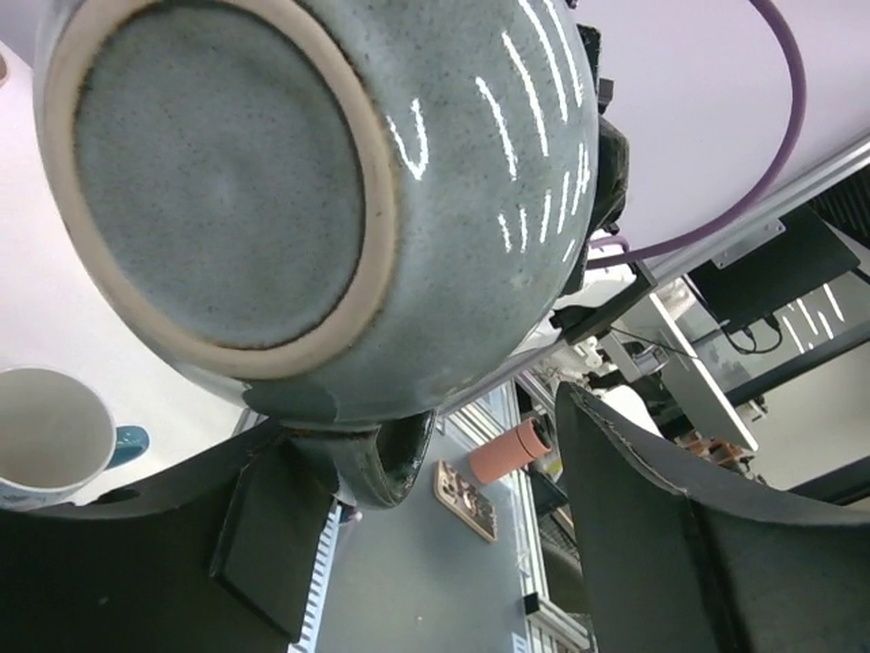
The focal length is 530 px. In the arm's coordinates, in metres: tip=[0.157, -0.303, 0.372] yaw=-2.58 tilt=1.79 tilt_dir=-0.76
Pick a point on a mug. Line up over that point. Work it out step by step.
Mug: pixel (326, 203)
Going straight down, the gripper lands: below the picture
Error right in the picture ~ -0.065 m
Error up in the picture ~ -0.057 m, after correcting for the viewing angle (in raw pixels, the point is above the landing spot)
Picture right, in the arm's axes = (cos(yaw), sin(yaw)) = (cos(-2.58), sin(-2.58)) = (-0.846, -0.533)
Picture up, in the arm's axes = (-sin(yaw), cos(yaw)) = (0.533, -0.846)
Move = error right * picture right + error up * picture up = -0.065 * (-0.846, -0.533) + (-0.057) * (0.533, -0.846) = (0.025, 0.083) m
Goal = tip + move = (0.157, -0.303) + (0.025, 0.083) = (0.182, -0.220) m
Length of the move = sqrt(0.025**2 + 0.083**2) = 0.087 m
Already lined up (within 0.02 m)? 0.087 >= 0.02, so no
